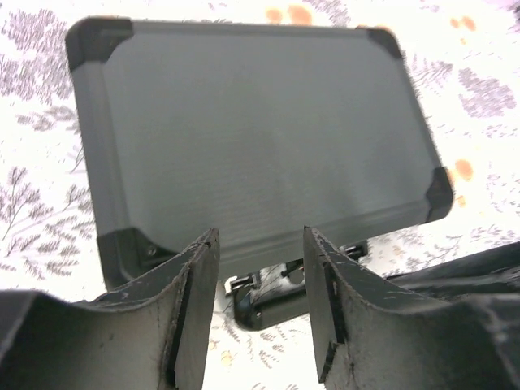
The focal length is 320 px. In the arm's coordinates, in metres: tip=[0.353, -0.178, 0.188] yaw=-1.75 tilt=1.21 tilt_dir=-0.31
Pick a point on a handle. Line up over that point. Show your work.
Handle: pixel (272, 305)
Where the gripper would land: (224, 257)
Error right in the image ≈ 0.065 m
Error up in the image ≈ -0.031 m
Image right, in the arm's axes = (cos(yaw), sin(yaw)) = (cos(-1.75), sin(-1.75)) = (-0.178, -0.984)
Image up, in the arm's axes = (-sin(yaw), cos(yaw)) = (0.984, -0.178)
Move = error right × image right + error up × image up = 0.065 × (-0.178, -0.984) + (-0.031) × (0.984, -0.178) = (-0.042, -0.058) m
New position = tip + move = (0.353, -0.178) + (-0.042, -0.058) = (0.311, -0.236) m
Length of the move = √((-0.042)² + (-0.058)²) = 0.072 m
Lined up before moving (within 0.02 m)? 0.072 ≥ 0.02, so no
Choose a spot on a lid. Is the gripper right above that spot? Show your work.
Lid: pixel (260, 138)
Where the gripper would land: (224, 257)
Error right in the image ≈ 0.024 m
Error up in the image ≈ 0.094 m
Image right, in the arm's axes = (cos(yaw), sin(yaw)) = (cos(-1.75), sin(-1.75)) = (-0.178, -0.984)
Image up, in the arm's axes = (-sin(yaw), cos(yaw)) = (0.984, -0.178)
Move = error right × image right + error up × image up = 0.024 × (-0.178, -0.984) + 0.094 × (0.984, -0.178) = (0.088, -0.040) m
New position = tip + move = (0.353, -0.178) + (0.088, -0.040) = (0.441, -0.218) m
Length of the move = √(0.088² + (-0.040)²) = 0.097 m
Lined up (within 0.02 m)? 0.097 ≥ 0.02, so no
